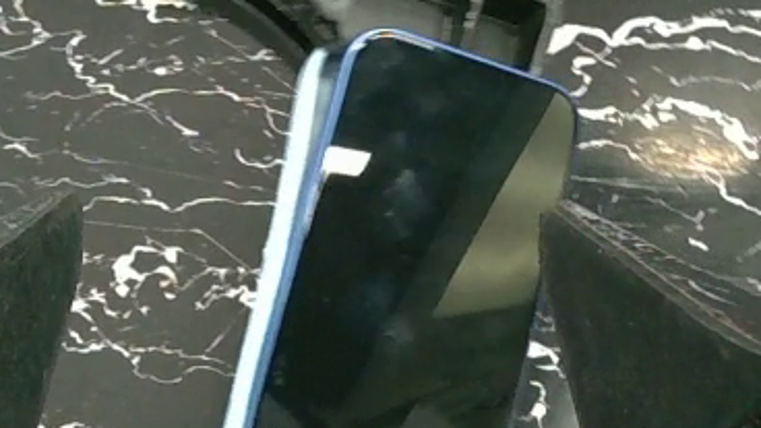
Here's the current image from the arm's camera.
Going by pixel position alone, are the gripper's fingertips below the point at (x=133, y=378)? No.
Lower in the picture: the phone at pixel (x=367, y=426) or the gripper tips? The phone at pixel (x=367, y=426) is lower in the picture.
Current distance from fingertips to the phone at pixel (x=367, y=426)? Close to 7.6cm.
